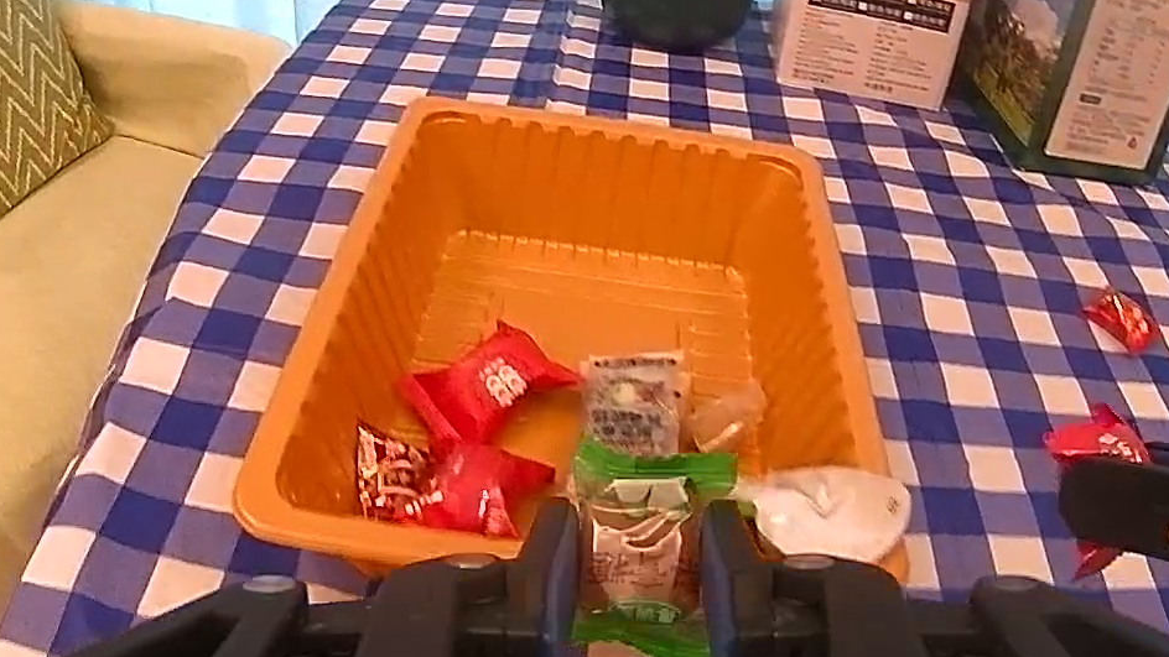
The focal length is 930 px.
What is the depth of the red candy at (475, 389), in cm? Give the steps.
Physical size: about 5.7 cm
Endpoints: (424, 423), (539, 349)
Apparent size = sqrt((539 - 424)^2 + (423 - 349)^2) = 137 px
Depth = focal length * physical size / apparent size = 930 * 5.7 / 137 = 38.7 cm
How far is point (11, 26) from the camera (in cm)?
93.7
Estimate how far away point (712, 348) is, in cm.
44.8
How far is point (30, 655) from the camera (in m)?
0.263
